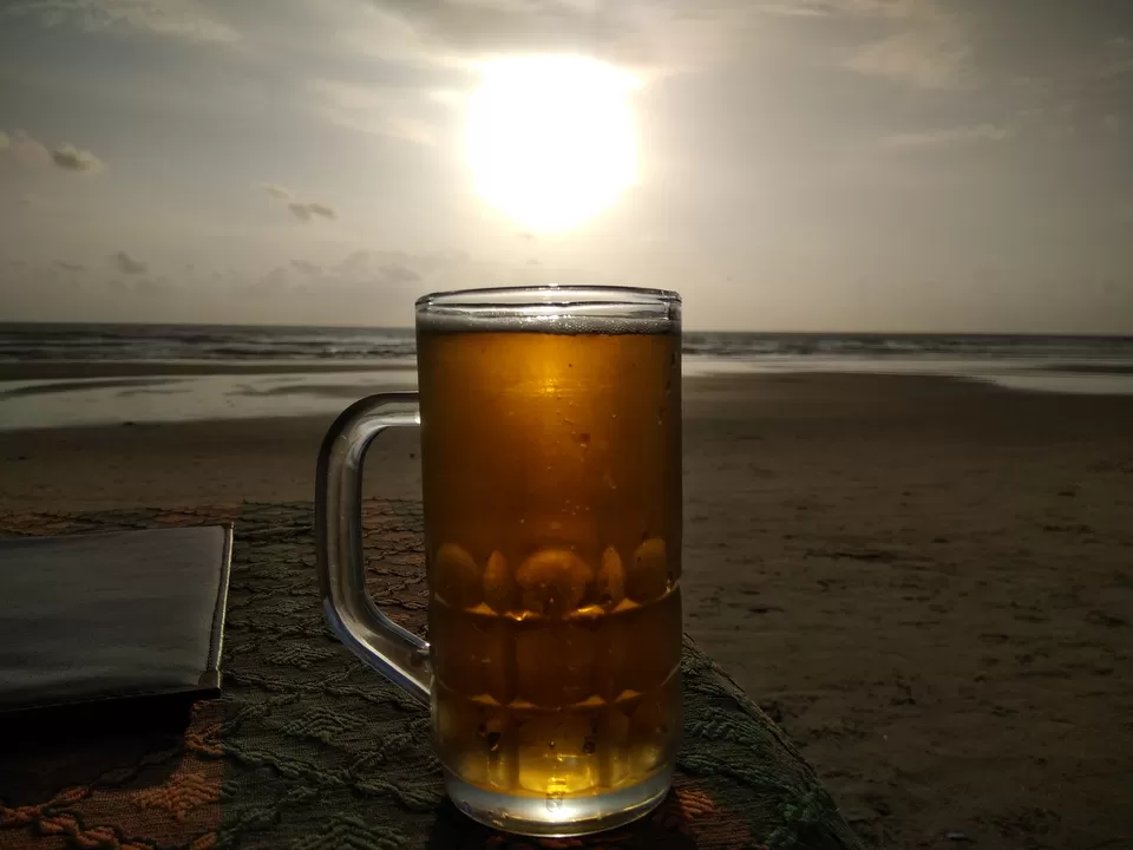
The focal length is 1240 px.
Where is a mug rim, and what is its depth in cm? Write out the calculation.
Position in the image: (545, 296)
Opposite edges: (413, 303), (680, 296)
Size in the image = sqrt((680 - 413)**2 + (303 - 296)**2) = 267 px
Real size ~ 7.4 cm
Distance from the camera = focal length * real size / size in the image = 1240 * 7.4 / 267 = 34.4 cm
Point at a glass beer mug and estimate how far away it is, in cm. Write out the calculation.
Position in the image: (534, 551)
Opposite edges: (524, 292), (543, 835)
Size in the image = sqrt((543 - 524)**2 + (835 - 292)**2) = 543 px
Real size ~ 14.9 cm
Distance from the camera = focal length * real size / size in the image = 1240 * 14.9 / 543 = 34.0 cm
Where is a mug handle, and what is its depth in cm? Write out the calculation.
Position in the image: (348, 546)
Opposite edges: (346, 409), (381, 673)
Size in the image = sqrt((381 - 346)**2 + (673 - 409)**2) = 266 px
Real size ~ 8.1 cm
Distance from the camera = focal length * real size / size in the image = 1240 * 8.1 / 266 = 37.8 cm
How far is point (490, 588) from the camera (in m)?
0.342
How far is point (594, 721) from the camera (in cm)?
33.5
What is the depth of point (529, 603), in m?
0.337
